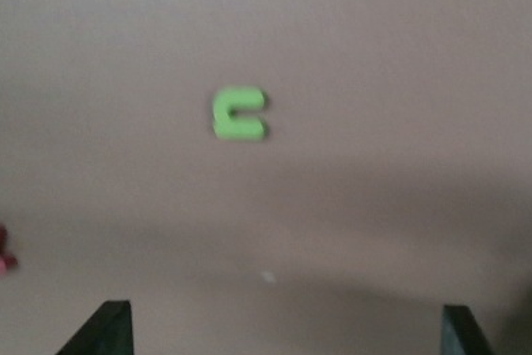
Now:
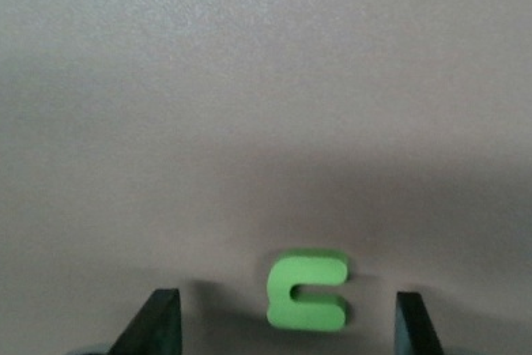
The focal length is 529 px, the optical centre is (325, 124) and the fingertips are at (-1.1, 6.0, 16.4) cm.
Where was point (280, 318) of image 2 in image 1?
[221, 128]
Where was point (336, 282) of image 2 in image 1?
[256, 105]
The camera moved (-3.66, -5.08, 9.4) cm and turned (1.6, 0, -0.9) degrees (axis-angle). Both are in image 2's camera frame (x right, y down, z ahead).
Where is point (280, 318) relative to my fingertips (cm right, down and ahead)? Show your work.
Match in image 1: (221, 128)
Lens distortion: small
Corrected for the turn = (221, 128) rotated by (-1.6, 0, 0.9) degrees = (221, 141)
Parallax in y = 141 − 318 = -177 px
Pixels from centre = 141 − 124 = 17 px
Depth = (focal length × move down − pixels from centre × move ahead) ÷ parallax = (529 × (-5.08) − 17 × 9.4) ÷ (-177) = (-2687.32 − 159.8) ÷ (-177) = -2847.12 ÷ (-177) = 16.1 cm
Right of the camera = (x − centre x) × depth ÷ focal length = (280 − 325) × 16.1 ÷ 529 = -1.4 cm
Down from the camera = (y − centre y) × depth ÷ focal length = (318 − 124) × 16.1 ÷ 529 = 5.9 cm
Offset = (right, down, depth) − fingertips = (-1.4, 5.9, 16.1) − (-1.1, 6.0, 16.4) = (-0.3, -0.1, -0.3) cm
Between the fingers? yes
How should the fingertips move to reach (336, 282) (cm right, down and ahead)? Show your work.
Match in image 1: (256, 105)
Lens distortion: small
Corrected for the turn = (256, 105) rotated by (-1.6, 0, 0.9) degrees = (256, 119)
Parallax in y = 119 − 282 = -163 px
Pixels from centre = 119 − 124 = -5 px
Depth = (focal length × move down − pixels from centre × move ahead) ÷ parallax = (529 × (-5.08) − (-5) × 9.4) ÷ (-163) = (-2687.32 − (-47)) ÷ (-163) = -2640.32 ÷ (-163) = 16.2 cm
Right of the camera = (x − centre x) × depth ÷ focal length = (336 − 325) × 16.2 ÷ 529 = 0.3 cm
Down from the camera = (y − centre y) × depth ÷ focal length = (282 − 124) × 16.2 ÷ 529 = 4.8 cm
Offset = (right, down, depth) − fingertips = (0.3, 4.8, 16.2) − (-1.1, 6.0, 16.4) = (1.4, -1.2, -0.2) cm
Between the fingers? maybe
